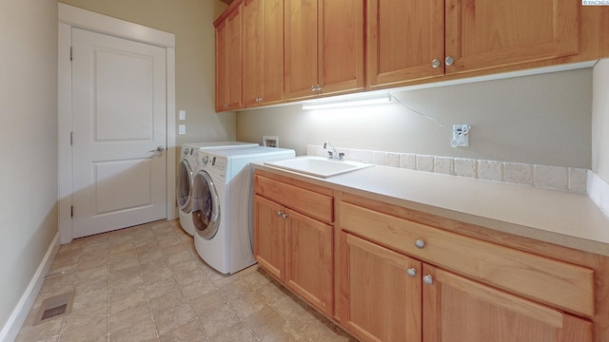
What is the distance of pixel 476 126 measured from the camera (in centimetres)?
134

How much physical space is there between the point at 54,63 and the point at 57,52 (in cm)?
14

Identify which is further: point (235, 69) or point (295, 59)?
point (235, 69)

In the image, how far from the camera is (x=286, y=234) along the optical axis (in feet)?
5.27

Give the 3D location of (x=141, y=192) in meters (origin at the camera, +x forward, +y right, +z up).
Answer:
(2.90, -1.85, -0.24)

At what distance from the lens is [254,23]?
2.32 meters

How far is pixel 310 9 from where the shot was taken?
1.73m

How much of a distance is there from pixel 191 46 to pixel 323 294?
3123 mm

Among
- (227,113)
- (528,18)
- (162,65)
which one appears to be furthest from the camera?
(227,113)

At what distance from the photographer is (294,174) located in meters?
1.51

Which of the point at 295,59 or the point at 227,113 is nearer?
the point at 295,59

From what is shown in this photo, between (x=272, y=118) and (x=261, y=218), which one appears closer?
(x=261, y=218)

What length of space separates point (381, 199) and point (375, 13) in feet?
3.29

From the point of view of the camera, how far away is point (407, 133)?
1.62 metres

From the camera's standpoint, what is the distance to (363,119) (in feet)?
6.07

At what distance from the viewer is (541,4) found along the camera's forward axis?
0.91m

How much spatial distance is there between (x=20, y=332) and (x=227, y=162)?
1.42m

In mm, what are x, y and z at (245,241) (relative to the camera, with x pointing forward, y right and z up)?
(2033, -472, -562)

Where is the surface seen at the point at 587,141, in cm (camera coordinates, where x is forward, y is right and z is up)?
(106, 117, 12)

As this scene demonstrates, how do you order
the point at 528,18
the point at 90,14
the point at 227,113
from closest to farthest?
the point at 528,18 → the point at 90,14 → the point at 227,113

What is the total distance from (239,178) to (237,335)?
3.31 ft

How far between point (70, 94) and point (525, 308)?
3.50 metres

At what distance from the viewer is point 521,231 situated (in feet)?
2.41
